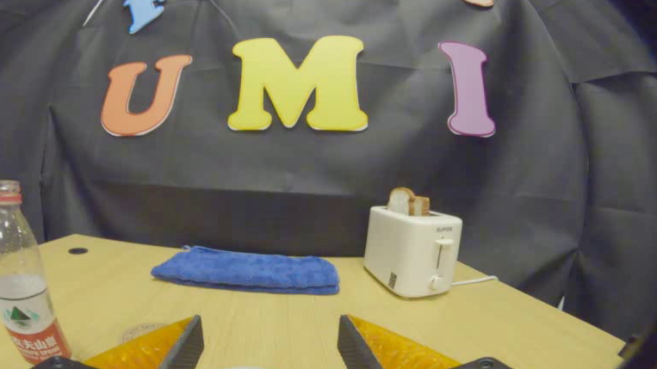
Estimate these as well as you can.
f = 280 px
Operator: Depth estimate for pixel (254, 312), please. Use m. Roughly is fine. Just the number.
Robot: 0.38
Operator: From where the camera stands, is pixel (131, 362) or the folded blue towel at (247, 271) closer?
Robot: pixel (131, 362)
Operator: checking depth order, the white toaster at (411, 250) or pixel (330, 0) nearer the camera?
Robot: white toaster at (411, 250)
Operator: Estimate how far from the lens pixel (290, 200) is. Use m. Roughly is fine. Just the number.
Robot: 0.68
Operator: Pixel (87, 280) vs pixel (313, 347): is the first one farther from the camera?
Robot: Yes.
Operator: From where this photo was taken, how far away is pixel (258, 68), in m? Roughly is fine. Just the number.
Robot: 0.70
